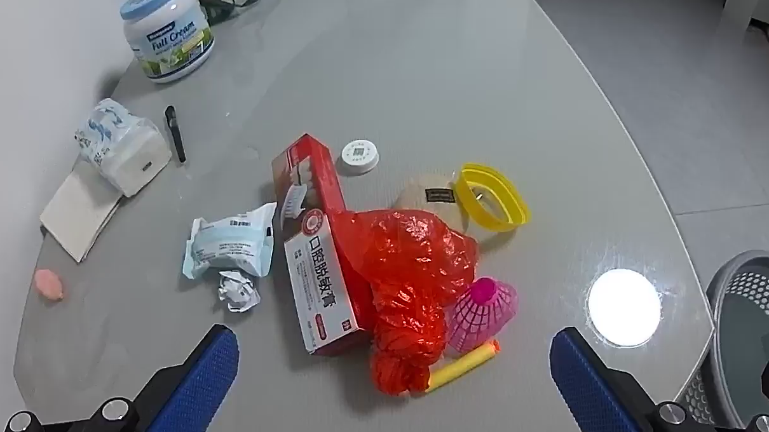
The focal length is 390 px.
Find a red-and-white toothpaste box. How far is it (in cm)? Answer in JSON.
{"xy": [315, 239], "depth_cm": 31.9}
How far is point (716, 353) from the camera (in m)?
0.28
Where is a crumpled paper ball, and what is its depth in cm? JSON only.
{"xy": [238, 291], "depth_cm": 32.7}
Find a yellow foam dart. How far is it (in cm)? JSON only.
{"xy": [461, 366], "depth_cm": 28.7}
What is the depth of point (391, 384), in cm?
25.7
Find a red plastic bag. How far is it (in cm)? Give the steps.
Position in the image: (413, 284)
Endpoints: (396, 209), (437, 361)
Span in the image = sqrt((437 - 396)**2 + (361 - 209)**2) = 157 px
Physical span ~ 10.7 cm
Depth = focal length * physical span / span in the image = 390 * 10.7 / 157 = 26.6 cm
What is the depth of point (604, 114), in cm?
43.9
